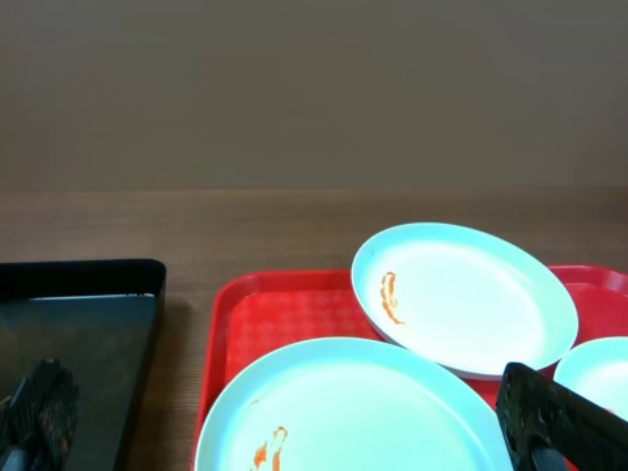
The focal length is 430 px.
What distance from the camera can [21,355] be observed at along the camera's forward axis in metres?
0.314

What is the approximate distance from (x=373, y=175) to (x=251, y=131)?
0.608 ft

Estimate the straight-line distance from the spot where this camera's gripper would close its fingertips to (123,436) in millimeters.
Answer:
193

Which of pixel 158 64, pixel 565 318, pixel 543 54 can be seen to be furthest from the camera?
pixel 543 54

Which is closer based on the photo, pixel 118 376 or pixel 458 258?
pixel 118 376

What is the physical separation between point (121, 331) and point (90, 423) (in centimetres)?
8.8

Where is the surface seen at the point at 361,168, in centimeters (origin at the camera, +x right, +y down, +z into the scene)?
(6.7, -9.6, 61.2)

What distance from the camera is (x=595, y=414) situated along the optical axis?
0.233ft

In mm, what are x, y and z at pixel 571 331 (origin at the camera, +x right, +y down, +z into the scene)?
(198, 74, 338)

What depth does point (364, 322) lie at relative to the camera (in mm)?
370

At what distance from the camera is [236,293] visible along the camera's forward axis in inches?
15.20

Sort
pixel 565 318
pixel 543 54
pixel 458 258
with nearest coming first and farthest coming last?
pixel 565 318 → pixel 458 258 → pixel 543 54

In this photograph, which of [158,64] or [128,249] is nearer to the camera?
[128,249]

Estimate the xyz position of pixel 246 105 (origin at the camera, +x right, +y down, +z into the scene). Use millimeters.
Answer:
(-88, -169, 549)

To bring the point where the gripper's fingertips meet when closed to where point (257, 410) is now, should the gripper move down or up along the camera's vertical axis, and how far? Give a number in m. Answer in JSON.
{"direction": "down", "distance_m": 0.083}

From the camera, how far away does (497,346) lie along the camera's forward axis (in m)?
0.349

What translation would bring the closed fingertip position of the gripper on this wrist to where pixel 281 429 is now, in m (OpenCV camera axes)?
(-0.014, 0.092, 0.179)

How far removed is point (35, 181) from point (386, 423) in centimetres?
55.9

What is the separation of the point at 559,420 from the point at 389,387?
0.797ft

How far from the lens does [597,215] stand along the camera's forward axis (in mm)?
582

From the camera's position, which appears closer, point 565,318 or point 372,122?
point 565,318

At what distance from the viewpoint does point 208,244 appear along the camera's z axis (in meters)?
0.477

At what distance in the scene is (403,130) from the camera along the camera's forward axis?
0.590m

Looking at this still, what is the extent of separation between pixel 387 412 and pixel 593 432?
0.238 meters

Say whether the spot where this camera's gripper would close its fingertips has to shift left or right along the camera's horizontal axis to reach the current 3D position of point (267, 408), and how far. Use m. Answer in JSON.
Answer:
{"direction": "left", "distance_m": 0.025}

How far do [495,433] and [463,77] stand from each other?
1.477 feet

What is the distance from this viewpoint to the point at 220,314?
1.167ft
